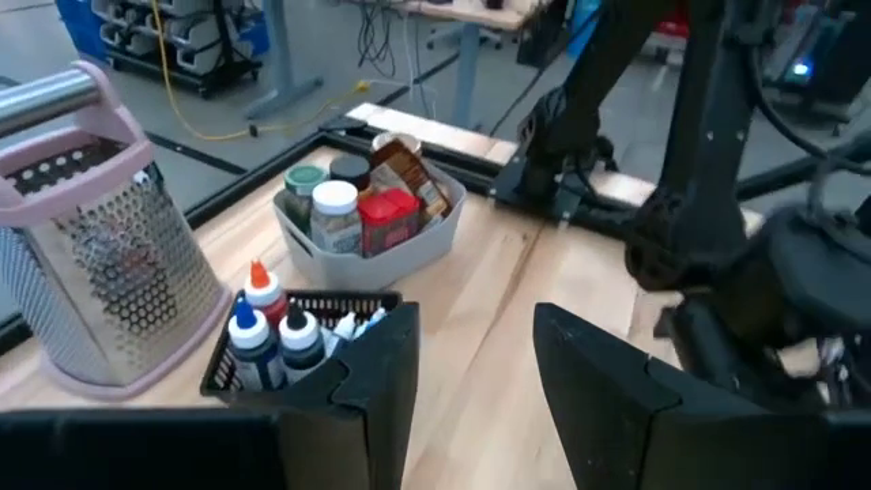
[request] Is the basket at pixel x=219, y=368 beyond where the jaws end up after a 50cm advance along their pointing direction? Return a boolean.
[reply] false
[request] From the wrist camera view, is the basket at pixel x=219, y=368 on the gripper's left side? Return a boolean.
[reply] true
